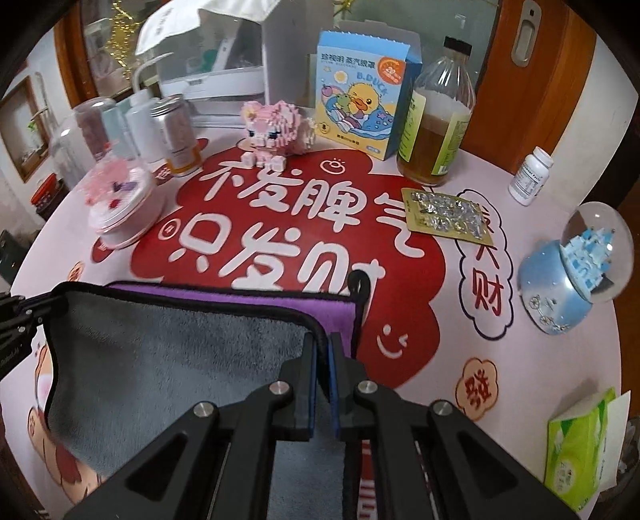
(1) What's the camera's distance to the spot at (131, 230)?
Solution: I'd estimate 21.3 centimeters.
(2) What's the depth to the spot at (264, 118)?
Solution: Close to 23.6 centimeters.
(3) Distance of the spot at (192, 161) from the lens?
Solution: About 27.8 centimeters.
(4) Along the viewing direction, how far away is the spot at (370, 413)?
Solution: About 6.9 centimeters.
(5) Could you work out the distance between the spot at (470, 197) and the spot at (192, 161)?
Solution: Roughly 39.2 centimeters.
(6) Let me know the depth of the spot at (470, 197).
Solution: It's about 28.8 centimeters away.
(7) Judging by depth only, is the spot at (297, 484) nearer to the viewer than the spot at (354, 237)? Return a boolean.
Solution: true
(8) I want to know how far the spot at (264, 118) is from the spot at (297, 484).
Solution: I'd say 34.0 centimeters.
